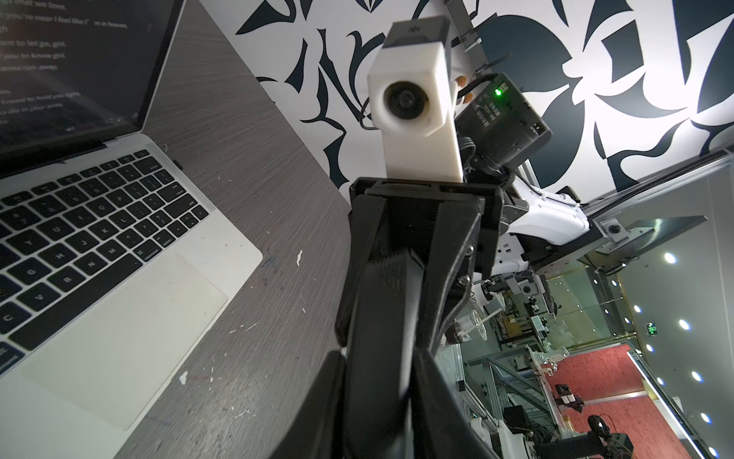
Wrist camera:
Q: What lateral direction should the gripper take to retreat from the keyboard located at (x=85, y=227)?
A: right
Q: Horizontally in the frame, is the laptop to the right or left of the hand?
A: left
Q: do the fingertips overshoot the laptop when the gripper goes 3 in forward? (yes/no)
A: no
